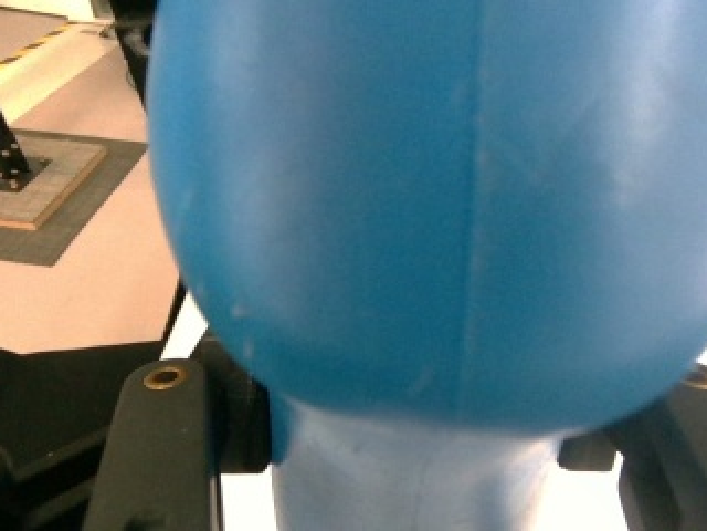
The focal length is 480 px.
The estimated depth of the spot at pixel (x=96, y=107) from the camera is 1676 mm.
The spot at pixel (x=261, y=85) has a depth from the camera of 44 mm.
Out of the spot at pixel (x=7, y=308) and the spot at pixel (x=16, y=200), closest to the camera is the spot at pixel (x=7, y=308).
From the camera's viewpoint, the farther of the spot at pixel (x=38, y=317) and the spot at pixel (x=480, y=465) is the spot at pixel (x=38, y=317).
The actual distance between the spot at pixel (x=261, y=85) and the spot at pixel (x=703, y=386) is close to 73 mm.
